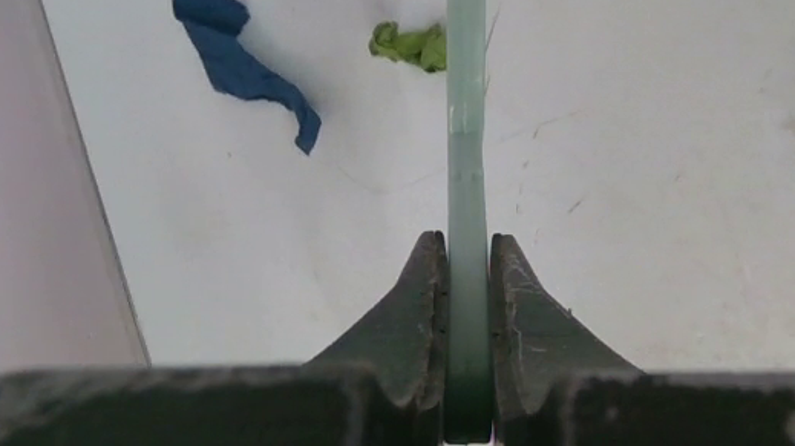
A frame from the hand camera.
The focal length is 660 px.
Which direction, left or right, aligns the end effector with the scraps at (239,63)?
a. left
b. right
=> a
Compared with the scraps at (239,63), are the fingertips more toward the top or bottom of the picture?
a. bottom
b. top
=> a
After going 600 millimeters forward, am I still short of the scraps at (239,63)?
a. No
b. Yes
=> a
